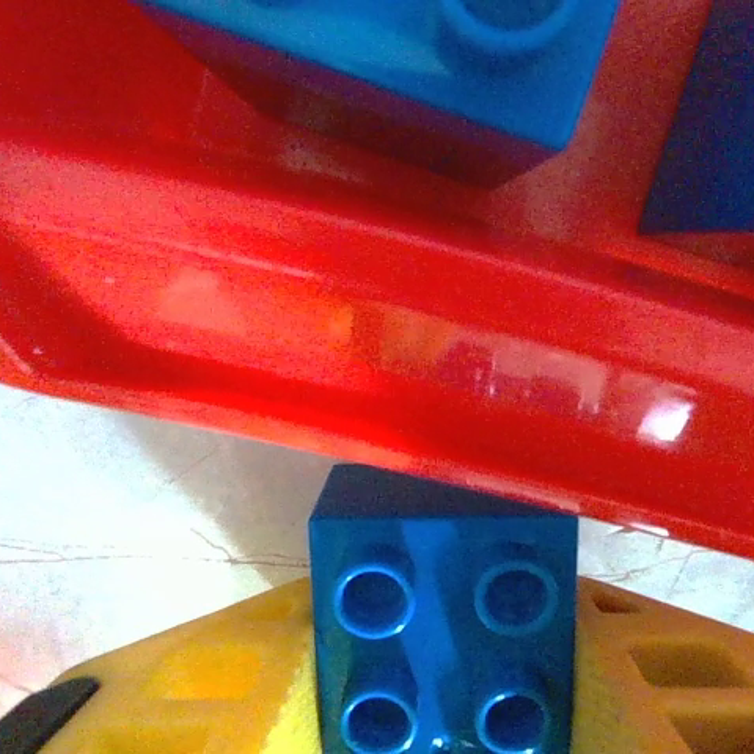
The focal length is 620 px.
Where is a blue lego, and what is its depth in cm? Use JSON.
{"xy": [446, 585], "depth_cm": 7.0}
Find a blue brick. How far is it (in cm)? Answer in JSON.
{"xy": [484, 74], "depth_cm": 4.0}
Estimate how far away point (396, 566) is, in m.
0.067
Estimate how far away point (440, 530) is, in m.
0.069
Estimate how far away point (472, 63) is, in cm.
3.9
